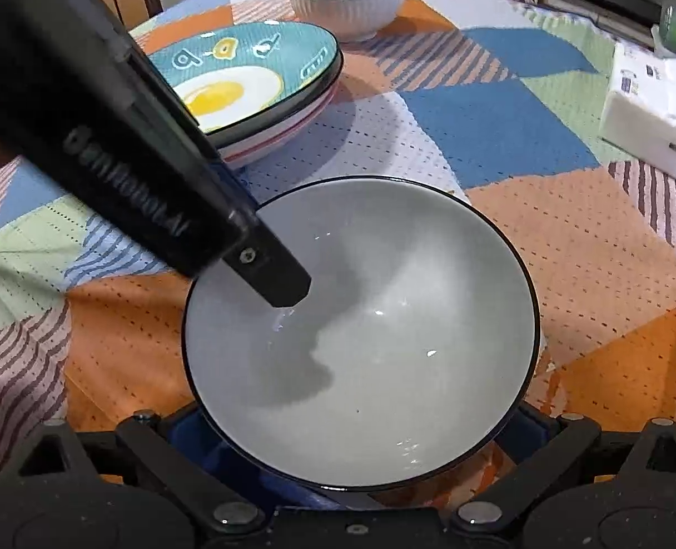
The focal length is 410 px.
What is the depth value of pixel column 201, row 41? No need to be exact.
Close to 13 in.
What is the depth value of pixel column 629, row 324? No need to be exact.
Close to 8 in.
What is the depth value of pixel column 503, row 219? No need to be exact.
Close to 9 in.
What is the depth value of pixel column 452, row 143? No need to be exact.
Close to 11 in.
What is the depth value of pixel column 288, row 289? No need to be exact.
Close to 5 in.
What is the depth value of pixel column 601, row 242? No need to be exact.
Close to 9 in.
